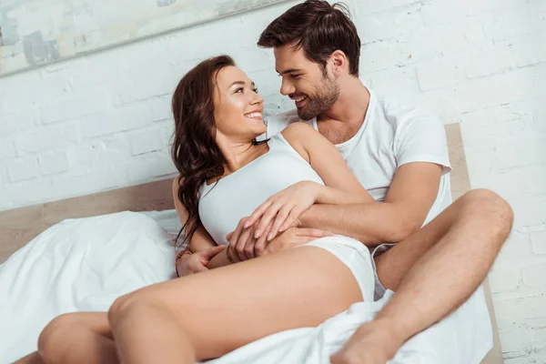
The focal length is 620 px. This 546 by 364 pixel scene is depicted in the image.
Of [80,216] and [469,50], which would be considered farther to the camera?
[80,216]

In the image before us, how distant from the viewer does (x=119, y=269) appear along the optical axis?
1729 millimetres

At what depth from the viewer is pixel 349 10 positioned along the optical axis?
2135 mm

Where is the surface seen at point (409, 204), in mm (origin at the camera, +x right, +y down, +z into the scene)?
(352, 57, 1586)

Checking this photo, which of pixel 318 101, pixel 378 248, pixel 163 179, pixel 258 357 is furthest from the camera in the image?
pixel 163 179

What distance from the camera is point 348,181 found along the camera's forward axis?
1.64m

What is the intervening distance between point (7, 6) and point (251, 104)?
1.32m

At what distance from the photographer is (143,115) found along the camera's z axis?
239 centimetres

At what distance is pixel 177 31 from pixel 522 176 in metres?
1.33

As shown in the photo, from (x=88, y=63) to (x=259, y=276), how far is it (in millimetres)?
1586

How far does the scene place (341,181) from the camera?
1640 mm

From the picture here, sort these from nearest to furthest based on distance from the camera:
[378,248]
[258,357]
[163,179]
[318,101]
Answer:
1. [258,357]
2. [378,248]
3. [318,101]
4. [163,179]

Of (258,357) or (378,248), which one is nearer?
(258,357)

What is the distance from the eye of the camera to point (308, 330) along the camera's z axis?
45.9 inches

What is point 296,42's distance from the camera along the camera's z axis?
1.90 m

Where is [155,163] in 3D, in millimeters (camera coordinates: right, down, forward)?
(-454, -72, 2381)

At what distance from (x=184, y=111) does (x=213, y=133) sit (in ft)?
0.38

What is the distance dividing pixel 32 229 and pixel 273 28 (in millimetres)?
1299

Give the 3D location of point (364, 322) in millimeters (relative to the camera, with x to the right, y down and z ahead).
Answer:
(173, 266, 1168)

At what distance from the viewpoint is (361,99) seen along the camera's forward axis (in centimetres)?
193

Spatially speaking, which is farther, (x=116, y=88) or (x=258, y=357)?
(x=116, y=88)

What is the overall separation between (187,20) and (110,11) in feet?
1.10

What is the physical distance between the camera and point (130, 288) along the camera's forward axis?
166 centimetres
